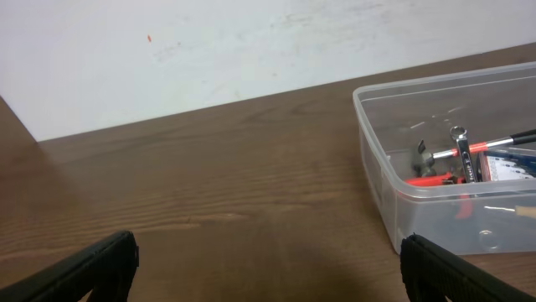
1. how far ahead along the gripper direction is the silver wrench
About 23.0 cm
2. does the container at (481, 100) fall within 60 cm of gripper tips
Yes
3. What lateral correction lines the TCP up with the silver wrench?
22.5 cm right
